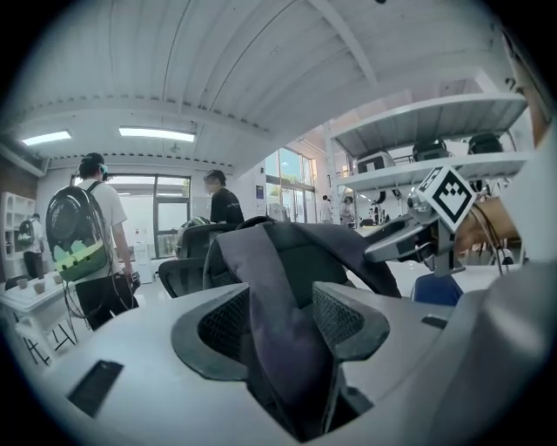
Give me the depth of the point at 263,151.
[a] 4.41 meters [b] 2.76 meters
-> b
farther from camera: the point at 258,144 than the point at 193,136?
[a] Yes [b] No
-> a
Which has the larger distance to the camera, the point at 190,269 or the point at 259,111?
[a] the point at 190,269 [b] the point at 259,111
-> b
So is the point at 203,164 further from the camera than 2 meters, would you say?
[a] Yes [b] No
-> a
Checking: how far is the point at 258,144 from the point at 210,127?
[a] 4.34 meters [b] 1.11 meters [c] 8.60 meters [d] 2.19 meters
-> b
